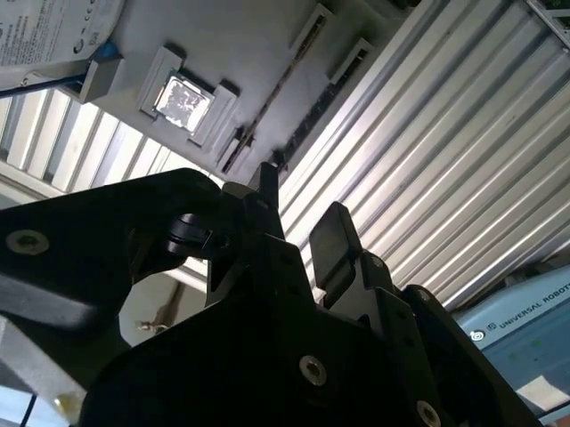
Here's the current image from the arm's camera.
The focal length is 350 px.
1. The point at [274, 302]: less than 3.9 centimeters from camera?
No
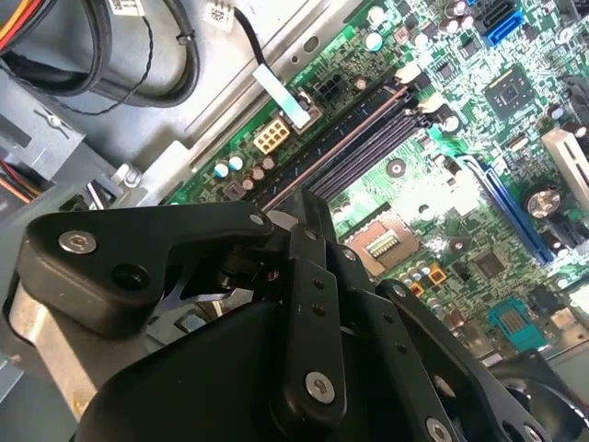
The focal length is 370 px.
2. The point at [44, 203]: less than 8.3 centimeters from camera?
No
